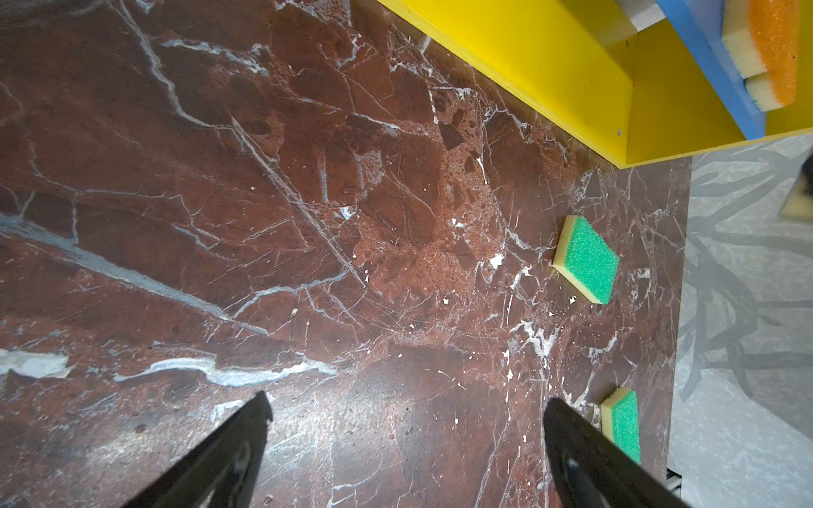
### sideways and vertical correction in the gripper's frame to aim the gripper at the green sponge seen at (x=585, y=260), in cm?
23.2 cm to the right and 8.3 cm down

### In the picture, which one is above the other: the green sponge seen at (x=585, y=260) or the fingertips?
the green sponge seen at (x=585, y=260)

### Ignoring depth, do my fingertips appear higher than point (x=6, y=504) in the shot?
yes

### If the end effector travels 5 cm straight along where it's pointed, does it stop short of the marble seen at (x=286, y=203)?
yes

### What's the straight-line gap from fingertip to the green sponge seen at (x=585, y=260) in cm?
around 35.6 cm

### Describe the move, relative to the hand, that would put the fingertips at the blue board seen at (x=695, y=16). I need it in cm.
20.9 cm to the right, 13.7 cm up and 19.0 cm forward

